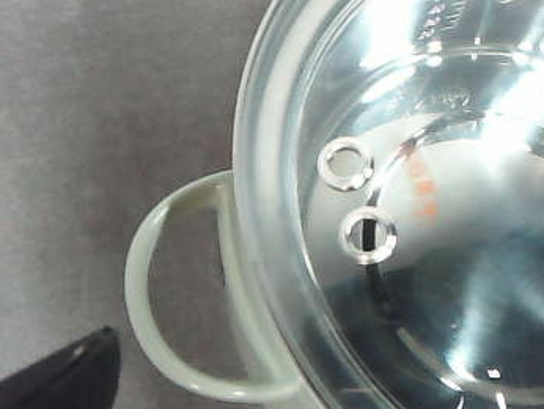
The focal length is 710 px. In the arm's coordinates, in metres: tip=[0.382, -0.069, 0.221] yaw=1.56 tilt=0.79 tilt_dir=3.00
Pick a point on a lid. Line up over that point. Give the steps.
Lid: pixel (441, 272)
Going straight down, the gripper lands at: (327, 406)
Gap right in the picture: about 0.059 m
Gap up in the picture: about 0.075 m
Picture right, in the arm's axes = (cos(yaw), sin(yaw)) = (cos(1.56), sin(1.56)) = (0.011, 1.000)
Picture up, in the arm's axes = (-sin(yaw), cos(yaw)) = (-1.000, 0.011)
Move = gap right * picture right + gap up * picture up = 0.059 * (0.011, 1.000) + 0.075 * (-1.000, 0.011) = (-0.074, 0.060) m
New position = tip + move = (0.382, -0.069) + (-0.074, 0.060) = (0.308, -0.009) m
Distance to move = sqrt((-0.074)^2 + 0.060^2) = 0.095 m
Lined up to begin with (within 0.02 m)? 0.095 >= 0.02, so no
